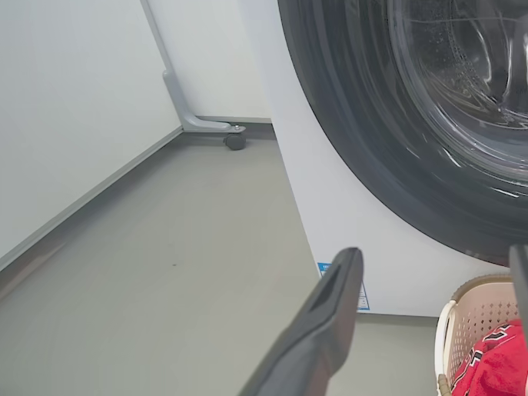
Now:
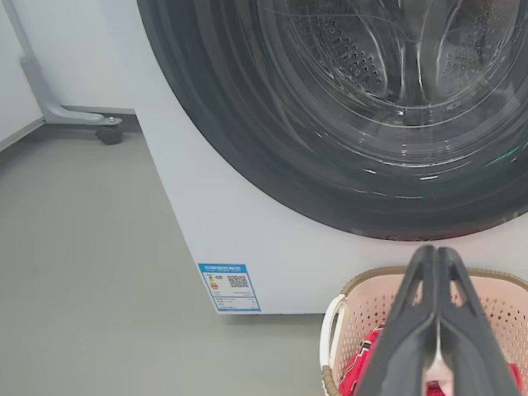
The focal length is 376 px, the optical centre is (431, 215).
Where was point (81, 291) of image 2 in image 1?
[216, 282]
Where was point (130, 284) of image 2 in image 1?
[256, 278]
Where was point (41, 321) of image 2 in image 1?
[185, 308]
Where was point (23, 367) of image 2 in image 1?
[171, 349]
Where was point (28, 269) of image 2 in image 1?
[173, 261]
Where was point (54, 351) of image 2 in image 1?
[196, 335]
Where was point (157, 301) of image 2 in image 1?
[279, 295]
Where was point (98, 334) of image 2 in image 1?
[232, 322]
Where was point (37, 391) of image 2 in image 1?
[182, 372]
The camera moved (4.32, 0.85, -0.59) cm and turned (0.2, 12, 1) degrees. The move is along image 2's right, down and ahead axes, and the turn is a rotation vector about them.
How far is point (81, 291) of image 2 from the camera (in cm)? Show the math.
Same point in image 1: (216, 282)
Lens distortion: too large to triangulate
Depth ≈ 51.2 cm
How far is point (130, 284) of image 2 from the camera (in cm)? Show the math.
Same point in image 1: (256, 278)
Lens distortion: too large to triangulate
Depth ≈ 54.0 cm
